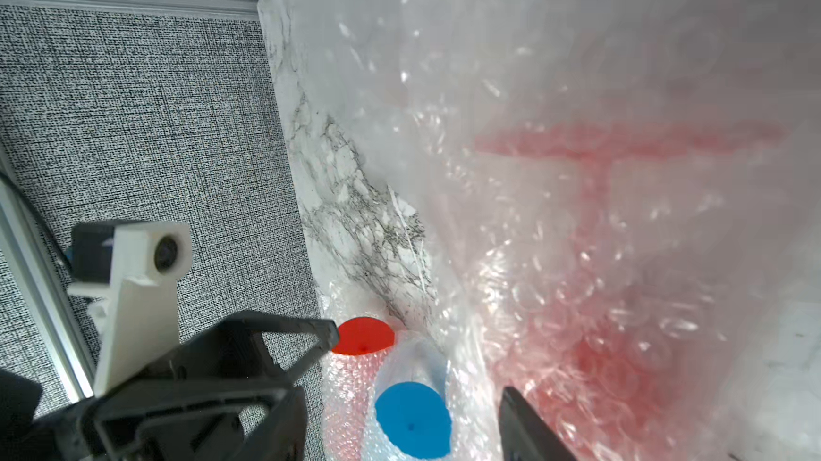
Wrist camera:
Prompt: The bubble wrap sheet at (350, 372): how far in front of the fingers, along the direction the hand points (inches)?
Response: 6 inches.

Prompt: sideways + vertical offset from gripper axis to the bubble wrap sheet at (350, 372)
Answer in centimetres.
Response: Left by 5 centimetres, down by 17 centimetres.

